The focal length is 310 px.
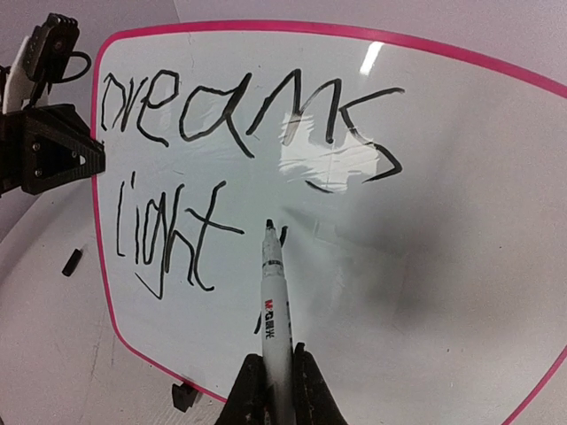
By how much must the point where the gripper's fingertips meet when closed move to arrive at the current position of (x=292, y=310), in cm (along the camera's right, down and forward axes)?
(0.7, 0.5, 7.6)

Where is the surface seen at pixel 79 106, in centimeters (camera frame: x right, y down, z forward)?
(-39.2, -21.0, 49.2)

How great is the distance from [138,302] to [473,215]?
23.9 centimetres

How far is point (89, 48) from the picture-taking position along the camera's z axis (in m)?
0.46

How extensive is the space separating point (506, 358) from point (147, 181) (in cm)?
24.6

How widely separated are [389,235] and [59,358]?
396 mm

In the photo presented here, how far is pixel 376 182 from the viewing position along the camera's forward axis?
0.436ft

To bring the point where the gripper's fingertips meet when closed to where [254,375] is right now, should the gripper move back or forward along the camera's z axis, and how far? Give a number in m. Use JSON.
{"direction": "back", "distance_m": 0.017}

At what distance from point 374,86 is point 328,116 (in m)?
0.03

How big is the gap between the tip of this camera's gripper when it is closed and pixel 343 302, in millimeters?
71

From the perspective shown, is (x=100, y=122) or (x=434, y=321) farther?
(x=100, y=122)

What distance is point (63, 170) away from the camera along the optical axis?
207 millimetres

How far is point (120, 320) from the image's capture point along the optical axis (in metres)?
0.24

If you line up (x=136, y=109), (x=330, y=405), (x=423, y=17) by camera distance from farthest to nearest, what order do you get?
1. (x=423, y=17)
2. (x=136, y=109)
3. (x=330, y=405)

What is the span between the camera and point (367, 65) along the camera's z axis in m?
0.12

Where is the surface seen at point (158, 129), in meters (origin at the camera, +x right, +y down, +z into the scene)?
(-0.071, -0.049, 0.167)

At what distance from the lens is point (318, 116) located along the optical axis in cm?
13.3

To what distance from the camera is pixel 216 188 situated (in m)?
0.16

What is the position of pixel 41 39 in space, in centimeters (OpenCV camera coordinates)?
(-17.4, -12.8, 15.2)

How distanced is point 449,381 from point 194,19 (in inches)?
29.61

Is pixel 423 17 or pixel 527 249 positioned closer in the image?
pixel 527 249

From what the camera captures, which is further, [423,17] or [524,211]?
[423,17]

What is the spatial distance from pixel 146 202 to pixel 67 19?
0.527 feet

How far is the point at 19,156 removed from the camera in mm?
176

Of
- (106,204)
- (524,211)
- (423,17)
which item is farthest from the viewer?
(423,17)

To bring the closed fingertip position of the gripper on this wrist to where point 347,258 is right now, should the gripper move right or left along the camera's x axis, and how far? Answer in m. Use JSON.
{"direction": "right", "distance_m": 0.033}

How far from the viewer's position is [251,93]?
0.14 metres
